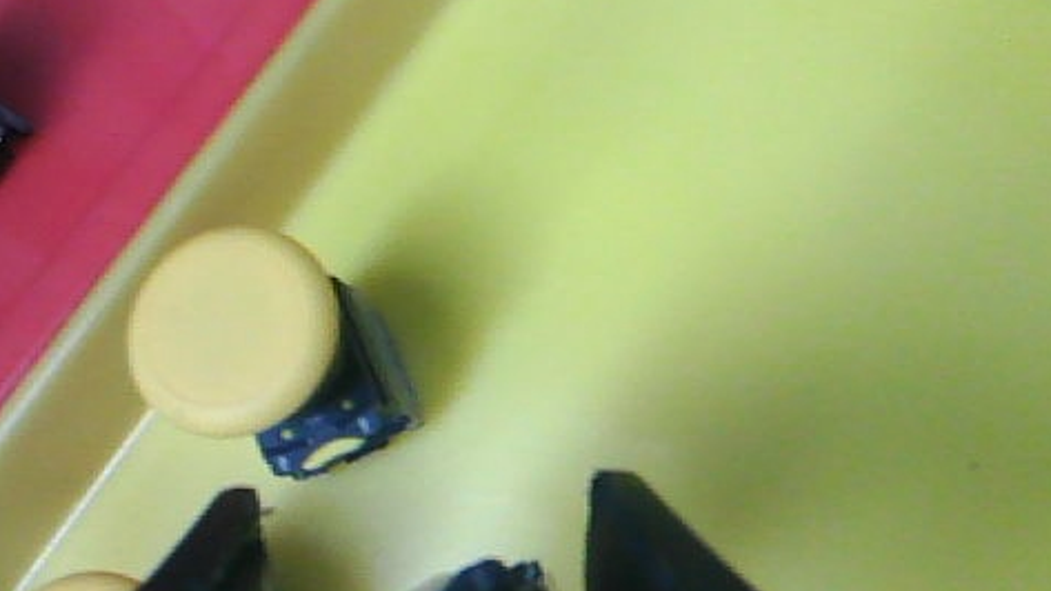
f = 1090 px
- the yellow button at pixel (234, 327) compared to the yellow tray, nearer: The yellow button.
